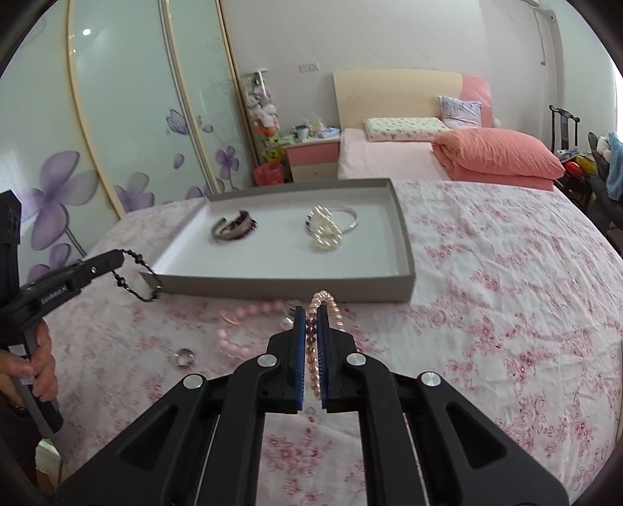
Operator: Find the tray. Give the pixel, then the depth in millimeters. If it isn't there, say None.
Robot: [273, 283], 214 millimeters
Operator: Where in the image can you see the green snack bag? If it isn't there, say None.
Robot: None
